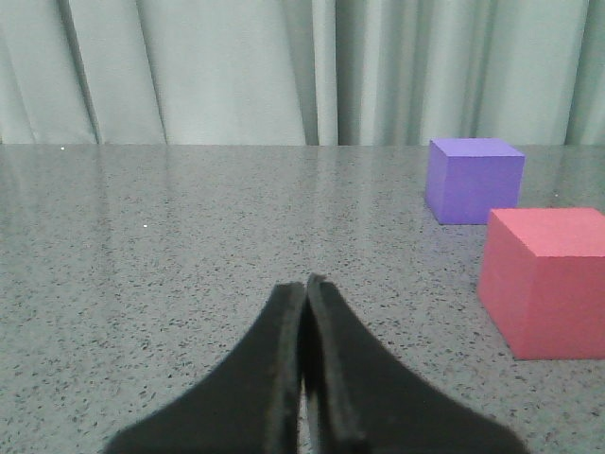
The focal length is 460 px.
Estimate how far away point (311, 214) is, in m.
0.419
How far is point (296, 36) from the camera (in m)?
0.606
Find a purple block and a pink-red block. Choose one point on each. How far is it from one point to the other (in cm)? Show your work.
Purple block: at (474, 174), depth ≈ 37.5 cm
Pink-red block: at (543, 270), depth ≈ 22.0 cm
Gap across the image ≈ 6.1 cm
Depth gap = 37.5 − 22.0 = 15.5 cm
Total distance = √(gap across the image² + depth gap²) = √(6.1² + 15.5²) = 16.7 cm
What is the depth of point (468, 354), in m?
0.242
